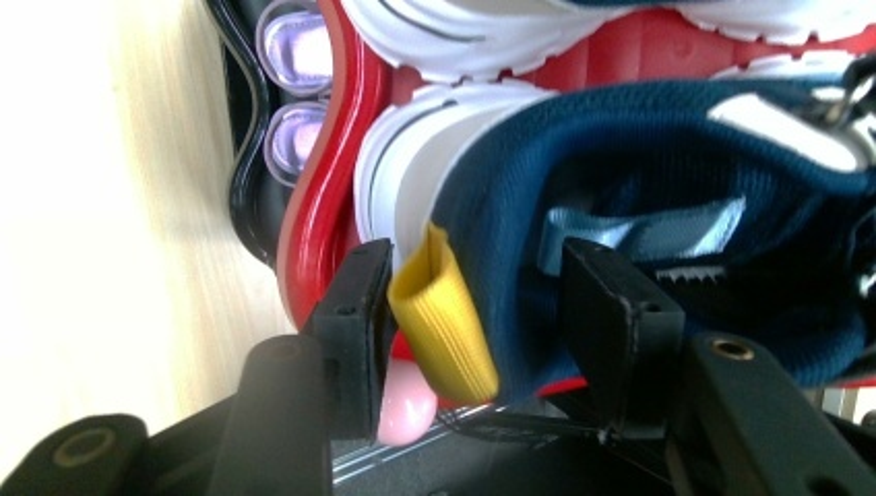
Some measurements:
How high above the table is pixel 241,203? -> 102 millimeters
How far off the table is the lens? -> 476 millimeters
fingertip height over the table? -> 386 millimeters
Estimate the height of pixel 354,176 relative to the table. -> 317 millimeters
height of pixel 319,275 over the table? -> 312 millimeters
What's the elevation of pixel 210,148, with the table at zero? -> 0 millimeters
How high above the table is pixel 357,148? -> 315 millimeters
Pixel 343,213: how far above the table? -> 313 millimeters
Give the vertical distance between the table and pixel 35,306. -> 0 millimeters
